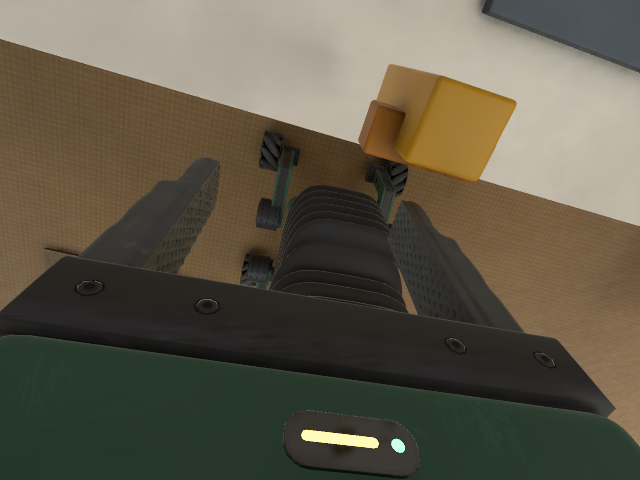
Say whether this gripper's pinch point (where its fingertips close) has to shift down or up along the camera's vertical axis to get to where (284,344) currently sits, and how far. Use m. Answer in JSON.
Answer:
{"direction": "down", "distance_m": 0.038}

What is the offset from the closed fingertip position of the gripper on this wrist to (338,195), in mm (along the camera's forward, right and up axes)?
(667, 49, 86)

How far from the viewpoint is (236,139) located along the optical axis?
46.39 inches

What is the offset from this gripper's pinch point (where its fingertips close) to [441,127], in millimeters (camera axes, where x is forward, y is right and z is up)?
(-43, 53, 25)

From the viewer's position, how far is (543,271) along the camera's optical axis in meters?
1.47

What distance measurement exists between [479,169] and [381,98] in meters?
0.09

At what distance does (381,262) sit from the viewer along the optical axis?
719 millimetres

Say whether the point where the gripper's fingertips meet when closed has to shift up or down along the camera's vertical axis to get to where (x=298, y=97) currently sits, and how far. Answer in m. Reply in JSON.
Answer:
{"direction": "up", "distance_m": 0.099}

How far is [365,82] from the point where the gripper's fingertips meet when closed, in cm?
16.3

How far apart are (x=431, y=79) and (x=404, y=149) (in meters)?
0.03

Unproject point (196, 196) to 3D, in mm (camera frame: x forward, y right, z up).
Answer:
(136, -47, 16)

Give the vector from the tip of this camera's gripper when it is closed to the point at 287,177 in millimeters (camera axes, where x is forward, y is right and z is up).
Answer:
(819, -85, 155)

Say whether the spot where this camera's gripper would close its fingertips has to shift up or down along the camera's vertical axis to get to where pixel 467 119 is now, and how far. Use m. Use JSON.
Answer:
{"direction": "up", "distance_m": 0.028}

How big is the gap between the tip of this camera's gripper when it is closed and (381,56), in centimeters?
17.2

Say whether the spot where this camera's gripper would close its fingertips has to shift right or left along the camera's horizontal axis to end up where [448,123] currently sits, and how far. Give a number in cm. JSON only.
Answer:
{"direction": "right", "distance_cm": 5.6}

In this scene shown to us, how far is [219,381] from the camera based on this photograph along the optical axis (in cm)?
5.3

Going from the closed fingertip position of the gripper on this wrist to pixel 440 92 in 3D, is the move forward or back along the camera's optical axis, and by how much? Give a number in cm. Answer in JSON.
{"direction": "back", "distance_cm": 5.0}

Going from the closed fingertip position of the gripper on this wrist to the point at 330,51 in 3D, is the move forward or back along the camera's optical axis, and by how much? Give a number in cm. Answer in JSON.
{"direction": "forward", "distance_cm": 10.0}

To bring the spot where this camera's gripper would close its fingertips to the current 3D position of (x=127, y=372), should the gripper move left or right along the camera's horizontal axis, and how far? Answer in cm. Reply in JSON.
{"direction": "left", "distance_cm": 2.2}

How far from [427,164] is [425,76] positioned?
36 millimetres
